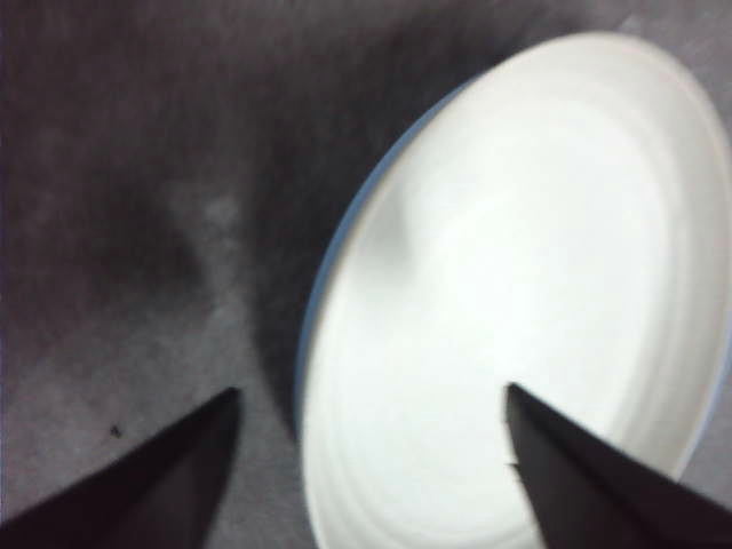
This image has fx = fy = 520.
The Euclidean distance from the gripper fingertips to the white plate at (515, 297) is 7.7 cm.
